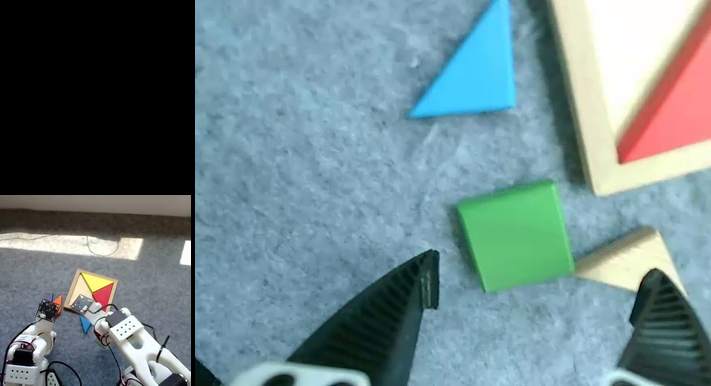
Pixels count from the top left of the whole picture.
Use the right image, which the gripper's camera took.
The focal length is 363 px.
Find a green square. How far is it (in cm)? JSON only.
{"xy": [517, 233], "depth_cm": 13.1}
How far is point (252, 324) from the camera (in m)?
0.152
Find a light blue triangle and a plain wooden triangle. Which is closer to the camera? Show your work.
Light blue triangle: at (471, 72), depth ≈ 11.3 cm
Plain wooden triangle: at (624, 259), depth ≈ 13.5 cm
Comparison: 11.3 < 13.5
Closer to the camera: light blue triangle
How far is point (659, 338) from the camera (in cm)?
8.2
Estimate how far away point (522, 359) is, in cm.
16.0
